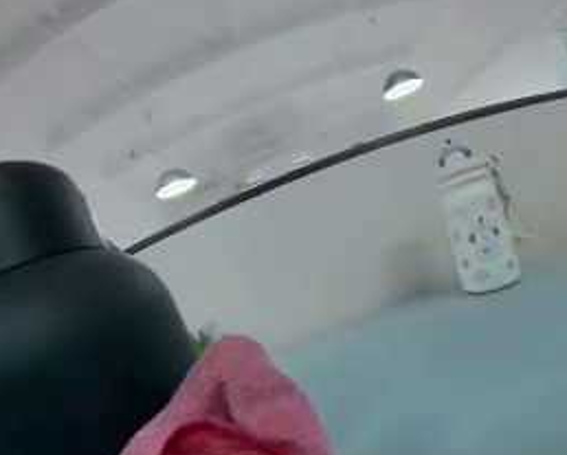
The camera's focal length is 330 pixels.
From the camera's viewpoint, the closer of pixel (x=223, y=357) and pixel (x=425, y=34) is pixel (x=223, y=357).
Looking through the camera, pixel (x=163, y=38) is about 11.6 ft away.
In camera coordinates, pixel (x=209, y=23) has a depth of 11.9 ft.
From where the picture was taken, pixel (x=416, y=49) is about 16.0 ft away.
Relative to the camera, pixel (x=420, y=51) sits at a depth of 15.7 ft.
